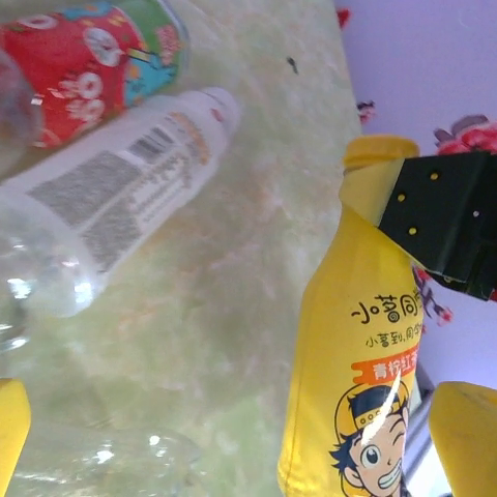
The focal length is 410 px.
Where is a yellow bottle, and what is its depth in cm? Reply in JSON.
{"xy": [360, 320], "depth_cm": 20.7}
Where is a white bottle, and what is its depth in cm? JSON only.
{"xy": [54, 230], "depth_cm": 16.5}
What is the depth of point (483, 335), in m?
0.615
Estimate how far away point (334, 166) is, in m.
0.539
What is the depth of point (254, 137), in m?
0.409
